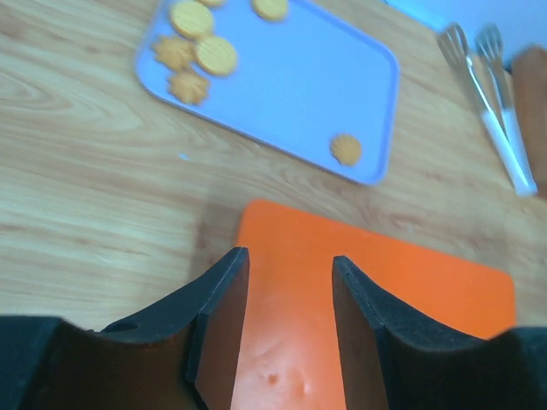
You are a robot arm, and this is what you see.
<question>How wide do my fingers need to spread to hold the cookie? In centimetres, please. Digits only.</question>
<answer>4.7</answer>
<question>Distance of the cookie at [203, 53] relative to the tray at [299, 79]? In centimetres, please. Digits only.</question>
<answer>12.0</answer>
